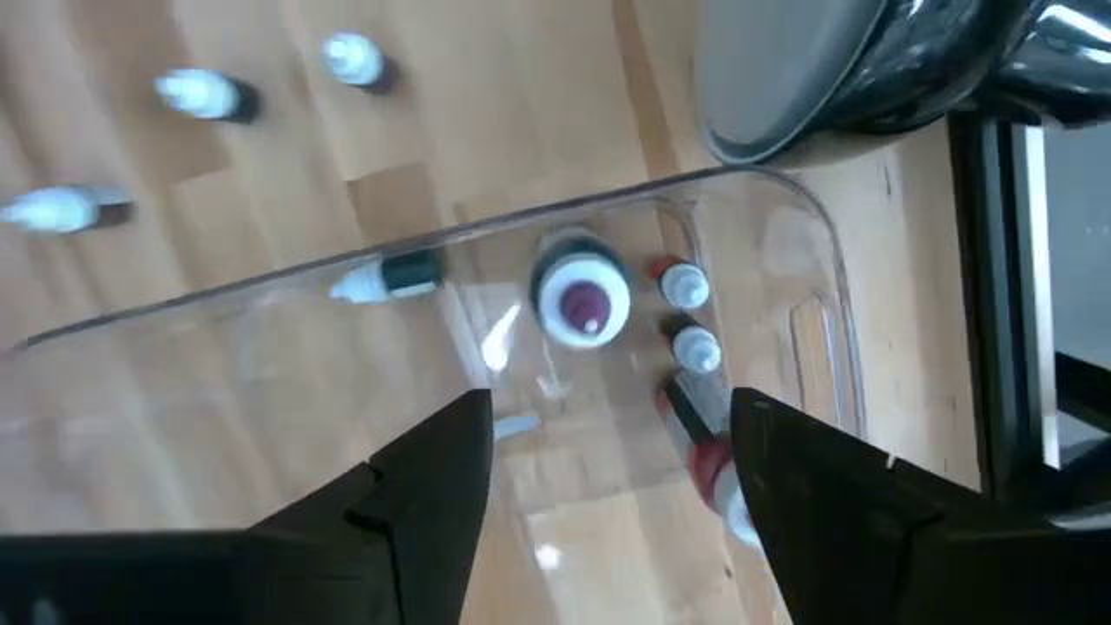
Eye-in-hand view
If the small bottle near column 205, row 94 and the white cap near column 684, row 285 traded places, would the small bottle near column 205, row 94 then be on the right or left of the white cap near column 684, row 285 in the photo? right
Which way should the camera pan to bring the small bottle near column 205, row 94 to the centre of the view, left or right? left
